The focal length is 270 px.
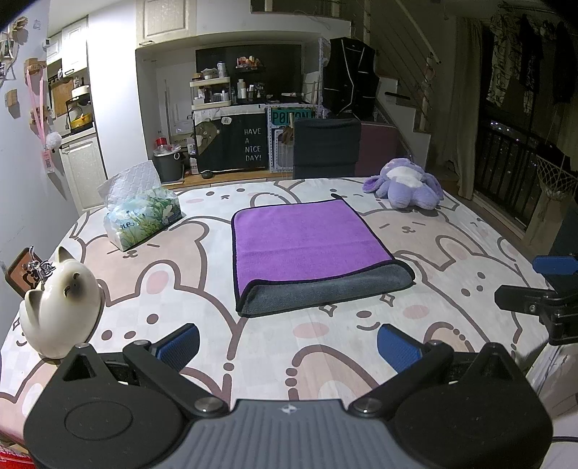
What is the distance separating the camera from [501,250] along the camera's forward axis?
52.8cm

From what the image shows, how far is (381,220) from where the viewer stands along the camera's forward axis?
2.018ft

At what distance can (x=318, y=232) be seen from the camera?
1.841 ft

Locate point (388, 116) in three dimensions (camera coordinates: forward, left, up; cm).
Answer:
(204.1, -89.8, 132.5)

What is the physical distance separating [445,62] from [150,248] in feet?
11.035

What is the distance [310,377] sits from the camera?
1.022ft

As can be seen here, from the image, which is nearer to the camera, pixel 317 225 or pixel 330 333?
pixel 330 333

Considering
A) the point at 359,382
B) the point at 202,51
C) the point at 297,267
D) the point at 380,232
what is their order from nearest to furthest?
1. the point at 359,382
2. the point at 297,267
3. the point at 380,232
4. the point at 202,51

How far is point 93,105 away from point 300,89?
1.867m

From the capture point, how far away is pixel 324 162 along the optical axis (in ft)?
4.584

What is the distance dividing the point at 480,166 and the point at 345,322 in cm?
322.5

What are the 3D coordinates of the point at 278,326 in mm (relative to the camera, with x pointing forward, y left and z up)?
(376, 13, -88)

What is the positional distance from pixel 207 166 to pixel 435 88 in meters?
2.582

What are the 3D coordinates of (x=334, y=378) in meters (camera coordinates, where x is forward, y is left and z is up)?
(0.308, -0.057, -0.142)

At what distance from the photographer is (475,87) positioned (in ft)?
6.341

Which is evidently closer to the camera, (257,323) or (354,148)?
(257,323)

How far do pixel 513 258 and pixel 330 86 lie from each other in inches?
75.34

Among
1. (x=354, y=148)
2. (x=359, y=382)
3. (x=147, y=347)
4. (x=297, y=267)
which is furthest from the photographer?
(x=354, y=148)

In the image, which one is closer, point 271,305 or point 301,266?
point 271,305

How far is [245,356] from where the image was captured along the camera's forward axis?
13.21 inches

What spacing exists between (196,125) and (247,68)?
0.637 m

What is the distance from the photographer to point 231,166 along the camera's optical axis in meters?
2.213

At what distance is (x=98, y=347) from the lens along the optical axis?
1.058 ft
